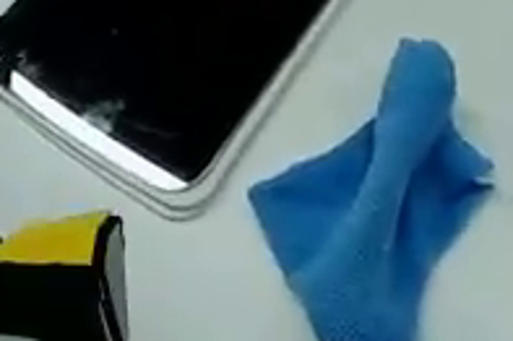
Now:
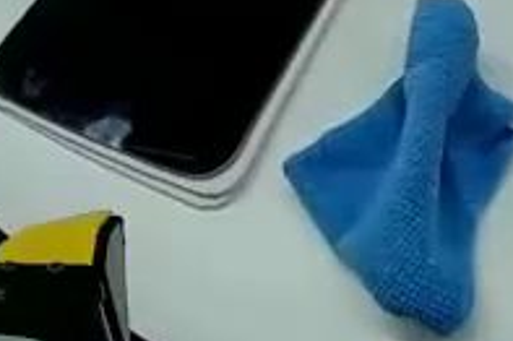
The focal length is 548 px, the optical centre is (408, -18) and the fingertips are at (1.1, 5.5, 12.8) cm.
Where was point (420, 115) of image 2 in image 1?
[385, 164]
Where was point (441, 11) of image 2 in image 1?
[420, 58]
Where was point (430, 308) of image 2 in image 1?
out of view
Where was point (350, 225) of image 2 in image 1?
[305, 262]
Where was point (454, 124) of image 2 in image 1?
[418, 175]
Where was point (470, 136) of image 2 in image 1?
[433, 187]
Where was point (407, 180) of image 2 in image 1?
[364, 227]
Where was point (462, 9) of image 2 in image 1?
[441, 57]
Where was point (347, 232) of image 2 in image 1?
[301, 270]
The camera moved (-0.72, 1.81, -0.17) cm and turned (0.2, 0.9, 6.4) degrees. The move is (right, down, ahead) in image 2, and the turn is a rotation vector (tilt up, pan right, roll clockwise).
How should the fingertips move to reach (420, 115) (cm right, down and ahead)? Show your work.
Match in image 1: (385, 164)
Lens distortion: too large to triangulate
Estimated depth ~ 17.3 cm
Right of the camera = (x - centre x) * depth / focal length = (420 - 408) * 17.3 / 548 = 0.4 cm
Down from the camera = (y - centre y) * depth / focal length = (115 - (-18)) * 17.3 / 548 = 4.2 cm
Offset = (right, down, depth) - fingertips = (0.4, 4.2, 17.3) - (1.1, 5.5, 12.8) = (-0.7, -1.3, 4.5) cm
Between the fingers? no
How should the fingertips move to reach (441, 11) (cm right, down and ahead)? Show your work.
Match in image 1: (420, 58)
Lens distortion: small
Corrected for the turn = (420, 58) rotated by (-0.2, -0.9, -6.4) degrees = (420, 59)
Shift in y = 59 - 11 = 48 px
Pixels from centre = 59 - (-18) = 77 px
Depth = (focal length * move down - pixels from centre * move ahead) / shift = (548 * 1.81 - 77 * (-0.17)) / 48 = (991.88 - (-13.09)) / 48 = 1004.97 / 48 = 20.9 cm
Right of the camera = (x - centre x) * depth / focal length = (441 - 408) * 20.9 / 548 = 1.3 cm
Down from the camera = (y - centre y) * depth / focal length = (11 - (-18)) * 20.9 / 548 = 1.1 cm
Offset = (right, down, depth) - fingertips = (1.3, 1.1, 20.9) - (1.1, 5.5, 12.8) = (0.2, -4.4, 8.1) cm
Between the fingers? no
